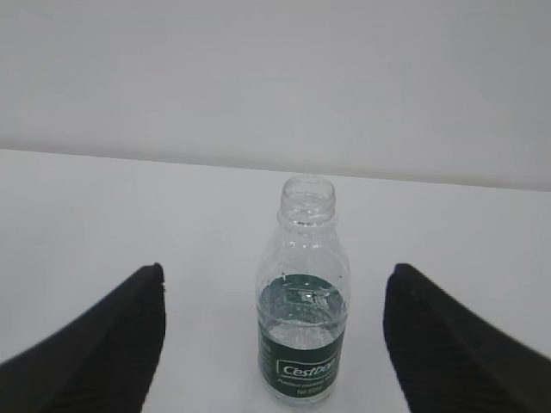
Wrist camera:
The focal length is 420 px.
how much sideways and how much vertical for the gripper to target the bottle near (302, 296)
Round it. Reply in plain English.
Shift it 2 cm to the right and 8 cm down.
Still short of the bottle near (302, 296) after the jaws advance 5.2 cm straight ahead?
Yes
